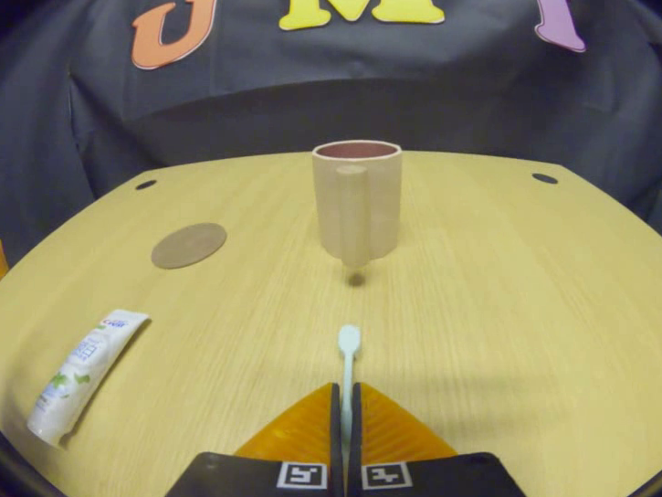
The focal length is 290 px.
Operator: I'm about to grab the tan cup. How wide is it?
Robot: 6.9 cm.
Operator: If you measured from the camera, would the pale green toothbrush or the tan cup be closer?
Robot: The pale green toothbrush.
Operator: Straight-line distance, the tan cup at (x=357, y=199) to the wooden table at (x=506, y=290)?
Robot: 14.4 cm.
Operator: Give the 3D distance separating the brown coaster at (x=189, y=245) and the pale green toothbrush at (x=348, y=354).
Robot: 22.5 cm.
